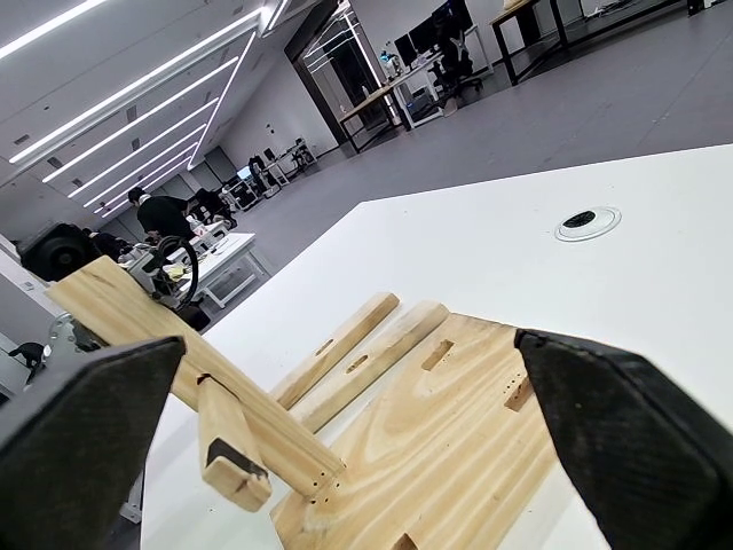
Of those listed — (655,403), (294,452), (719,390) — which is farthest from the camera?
(294,452)

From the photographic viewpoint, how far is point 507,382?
0.239 m

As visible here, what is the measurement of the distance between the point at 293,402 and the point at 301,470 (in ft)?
0.493

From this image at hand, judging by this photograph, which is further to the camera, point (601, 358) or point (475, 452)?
point (475, 452)

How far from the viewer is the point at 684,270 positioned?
0.245 meters

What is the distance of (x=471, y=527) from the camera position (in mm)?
186

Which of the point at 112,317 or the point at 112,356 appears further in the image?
the point at 112,317

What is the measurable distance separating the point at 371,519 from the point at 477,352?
14.3 cm

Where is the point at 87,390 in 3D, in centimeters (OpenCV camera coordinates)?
(-5.2, 1.6, 6.6)

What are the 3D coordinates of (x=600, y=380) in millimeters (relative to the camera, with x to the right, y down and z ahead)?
(45, 14, 65)

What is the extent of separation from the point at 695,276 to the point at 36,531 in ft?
1.119

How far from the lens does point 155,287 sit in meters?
0.224

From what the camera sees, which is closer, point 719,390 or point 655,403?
point 655,403

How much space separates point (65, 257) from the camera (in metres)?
0.270

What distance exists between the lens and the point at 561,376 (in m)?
0.076

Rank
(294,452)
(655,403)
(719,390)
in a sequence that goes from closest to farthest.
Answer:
(655,403), (719,390), (294,452)

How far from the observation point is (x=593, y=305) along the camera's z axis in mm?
264

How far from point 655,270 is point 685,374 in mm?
96

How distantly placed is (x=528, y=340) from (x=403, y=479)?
0.581 ft

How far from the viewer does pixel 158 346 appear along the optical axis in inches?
3.25

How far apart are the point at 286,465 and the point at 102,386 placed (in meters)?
0.198

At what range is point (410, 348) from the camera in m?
0.353

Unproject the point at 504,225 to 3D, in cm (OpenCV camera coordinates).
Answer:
(17.8, -10.0, 42.9)
